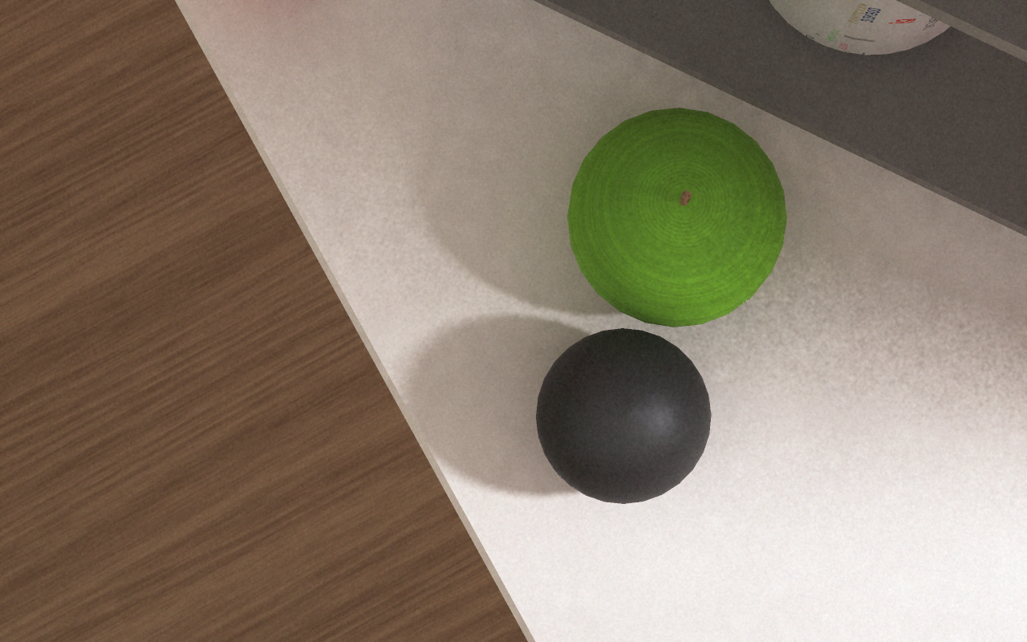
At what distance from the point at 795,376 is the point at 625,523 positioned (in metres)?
0.07

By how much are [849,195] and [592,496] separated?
12.3cm

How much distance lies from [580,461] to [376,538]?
80.7 cm

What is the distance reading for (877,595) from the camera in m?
0.68

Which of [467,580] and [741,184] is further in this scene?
[467,580]

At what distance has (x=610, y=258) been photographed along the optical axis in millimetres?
643

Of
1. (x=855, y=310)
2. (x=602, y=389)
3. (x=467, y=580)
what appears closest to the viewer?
(x=602, y=389)

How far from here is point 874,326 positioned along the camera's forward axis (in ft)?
2.26

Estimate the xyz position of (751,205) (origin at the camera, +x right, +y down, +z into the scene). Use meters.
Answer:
(0.066, -0.032, 0.639)

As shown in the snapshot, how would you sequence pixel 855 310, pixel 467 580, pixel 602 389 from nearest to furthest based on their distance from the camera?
pixel 602 389, pixel 855 310, pixel 467 580

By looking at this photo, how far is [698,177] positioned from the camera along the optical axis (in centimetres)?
63.6

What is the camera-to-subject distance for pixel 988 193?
2.248 feet

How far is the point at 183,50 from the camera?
57.91 inches

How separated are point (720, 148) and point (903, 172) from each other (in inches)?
2.95

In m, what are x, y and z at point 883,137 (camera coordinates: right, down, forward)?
(0.110, -0.054, 0.687)

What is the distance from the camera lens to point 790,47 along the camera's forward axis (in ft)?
2.26

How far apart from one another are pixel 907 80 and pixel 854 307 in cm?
6.9

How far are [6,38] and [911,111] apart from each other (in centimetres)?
90.7

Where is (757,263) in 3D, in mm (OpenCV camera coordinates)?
(68, -16, 645)

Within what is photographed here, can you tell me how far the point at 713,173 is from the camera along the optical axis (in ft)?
2.09

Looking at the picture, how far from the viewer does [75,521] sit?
143.8 centimetres

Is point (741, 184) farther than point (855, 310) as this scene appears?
No
